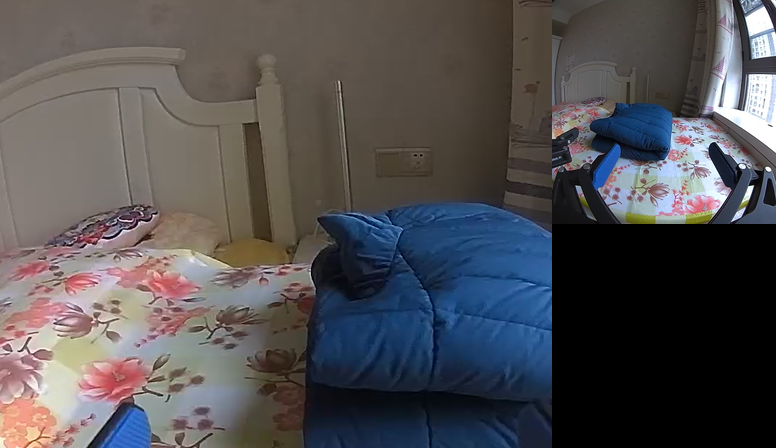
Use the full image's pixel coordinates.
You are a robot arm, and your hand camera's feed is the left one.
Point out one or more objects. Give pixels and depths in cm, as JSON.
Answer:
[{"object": "floral bedsheet", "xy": [62, 354], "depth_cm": 40.4}, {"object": "white headboard", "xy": [106, 145], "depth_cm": 134.7}, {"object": "dark blue quilted jacket", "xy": [473, 326], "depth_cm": 20.3}]

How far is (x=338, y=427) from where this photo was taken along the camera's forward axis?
0.731ft

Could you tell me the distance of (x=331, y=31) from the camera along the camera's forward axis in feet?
3.987

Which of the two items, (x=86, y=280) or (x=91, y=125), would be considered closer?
(x=86, y=280)

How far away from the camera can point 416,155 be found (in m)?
1.263

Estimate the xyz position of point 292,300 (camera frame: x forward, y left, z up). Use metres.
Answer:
(0.513, -0.019, -0.088)

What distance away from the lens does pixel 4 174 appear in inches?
56.02

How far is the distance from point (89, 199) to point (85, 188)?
4.1cm

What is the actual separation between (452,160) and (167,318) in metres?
1.026

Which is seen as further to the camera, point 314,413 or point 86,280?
point 86,280

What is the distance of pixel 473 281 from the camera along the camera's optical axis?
234 millimetres

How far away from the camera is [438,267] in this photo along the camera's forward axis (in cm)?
25.9

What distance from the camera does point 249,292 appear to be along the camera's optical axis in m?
0.563

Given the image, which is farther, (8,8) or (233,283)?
(8,8)

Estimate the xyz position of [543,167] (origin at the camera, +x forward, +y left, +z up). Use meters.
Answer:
(0.924, -0.628, 0.155)

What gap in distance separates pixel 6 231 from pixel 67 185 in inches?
14.00

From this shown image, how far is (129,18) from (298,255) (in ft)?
3.074

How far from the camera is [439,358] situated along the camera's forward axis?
0.645 ft
